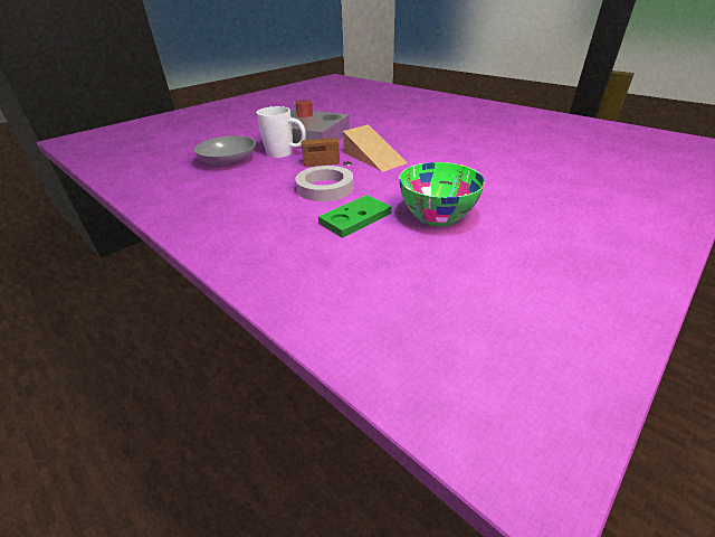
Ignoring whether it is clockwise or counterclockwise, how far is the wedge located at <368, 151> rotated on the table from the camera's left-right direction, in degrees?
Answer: 54
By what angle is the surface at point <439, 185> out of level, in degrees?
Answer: 63
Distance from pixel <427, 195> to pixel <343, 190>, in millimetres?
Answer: 199
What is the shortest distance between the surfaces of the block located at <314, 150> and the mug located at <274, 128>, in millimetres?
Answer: 35
